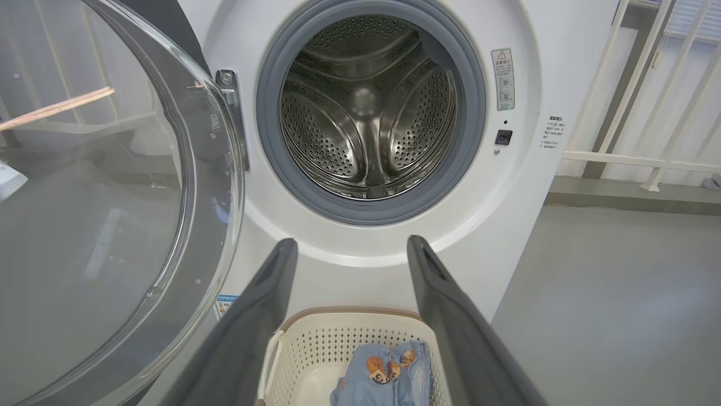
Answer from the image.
<question>Tell me if the white washing machine at pixel (x=507, y=186) is nearer to the camera than 70 cm. Reply YES or NO.</question>
<answer>YES</answer>
<question>Need the closer of the white railing at pixel (x=648, y=151) and the cream basket at pixel (x=315, y=350) to the camera. Use a full sentence.</question>
<answer>Of the cream basket at pixel (x=315, y=350) and the white railing at pixel (x=648, y=151), the one nearer the lens is the cream basket.</answer>
<question>Which is nearer to the camera, would you say: the point at (x=453, y=30) or the point at (x=570, y=260)? Use a full sentence.</question>
<answer>From the camera's viewpoint, the closer of the point at (x=453, y=30) and the point at (x=570, y=260) is the point at (x=453, y=30).</answer>
<question>Can you tell me which is farther away, the point at (x=642, y=199) or the point at (x=167, y=62)? Use a full sentence.</question>
<answer>Between the point at (x=642, y=199) and the point at (x=167, y=62), the greater distance from the camera belongs to the point at (x=642, y=199).</answer>
<question>For the log: distance between the cream basket at pixel (x=315, y=350) and the white washing machine at pixel (x=507, y=186)? Use a full sentence.</question>
<answer>The distance separating the cream basket at pixel (x=315, y=350) and the white washing machine at pixel (x=507, y=186) is roughly 44.3 cm.</answer>
<question>How far away does the point at (x=201, y=125) sit from the point where this was shot? Use a full sentence.</question>
<answer>The range from the camera to the point at (x=201, y=125) is 25.8 cm.</answer>
<question>In this picture, how far from the camera is the point at (x=349, y=343)? Use a full sentence.</question>
<answer>Seen from the camera, the point at (x=349, y=343) lies at a depth of 52.4 cm.</answer>
